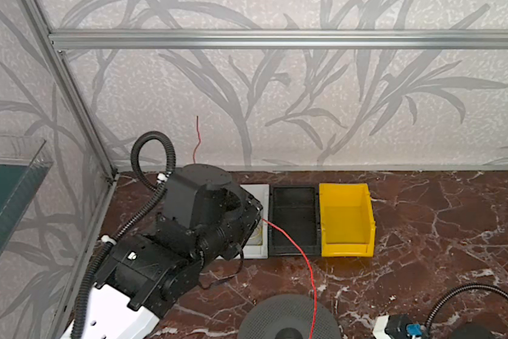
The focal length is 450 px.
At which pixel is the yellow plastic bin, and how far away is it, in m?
(345, 210), 1.140 m
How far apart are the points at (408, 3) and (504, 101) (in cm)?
38.1
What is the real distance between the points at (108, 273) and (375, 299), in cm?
65.4
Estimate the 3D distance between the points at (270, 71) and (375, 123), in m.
0.312
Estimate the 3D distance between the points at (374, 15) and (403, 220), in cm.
48.7
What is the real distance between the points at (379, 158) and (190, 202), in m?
0.866
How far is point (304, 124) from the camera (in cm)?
117.4
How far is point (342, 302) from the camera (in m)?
0.984
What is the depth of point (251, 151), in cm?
124.0
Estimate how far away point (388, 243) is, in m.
1.086
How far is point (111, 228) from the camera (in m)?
1.114
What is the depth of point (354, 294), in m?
0.996
